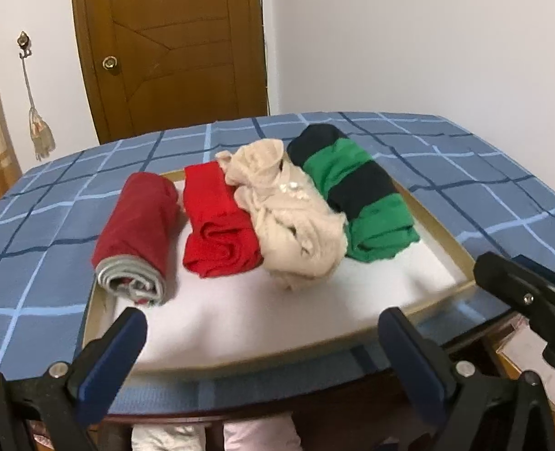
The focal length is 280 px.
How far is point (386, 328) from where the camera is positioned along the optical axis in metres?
0.10

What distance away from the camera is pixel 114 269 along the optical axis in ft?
0.58

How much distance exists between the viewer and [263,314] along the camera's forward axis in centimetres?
20.1

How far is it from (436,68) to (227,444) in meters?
0.94

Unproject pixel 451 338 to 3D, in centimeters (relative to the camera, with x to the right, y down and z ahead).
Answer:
(13.3, 8.4, 17.0)

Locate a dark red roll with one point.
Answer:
[137,233]

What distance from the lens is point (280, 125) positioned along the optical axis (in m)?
0.55

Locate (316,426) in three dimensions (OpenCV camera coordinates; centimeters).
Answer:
(4.6, 22.0, 24.8)

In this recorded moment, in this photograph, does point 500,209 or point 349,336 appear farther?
point 500,209

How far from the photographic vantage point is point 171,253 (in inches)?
10.00

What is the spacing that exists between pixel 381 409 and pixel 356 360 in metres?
0.17

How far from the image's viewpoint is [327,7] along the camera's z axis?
0.86 metres

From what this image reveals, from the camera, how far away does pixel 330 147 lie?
246 mm

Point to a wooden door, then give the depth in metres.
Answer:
[174,23], 0.958 metres

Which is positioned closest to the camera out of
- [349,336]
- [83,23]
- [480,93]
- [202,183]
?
[349,336]

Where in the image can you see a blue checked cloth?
[18,238]

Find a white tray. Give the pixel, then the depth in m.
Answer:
(360, 306), 0.203 m

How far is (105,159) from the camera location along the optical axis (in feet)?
1.53

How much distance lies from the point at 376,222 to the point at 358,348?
0.327 feet

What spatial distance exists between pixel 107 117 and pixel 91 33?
0.41 metres
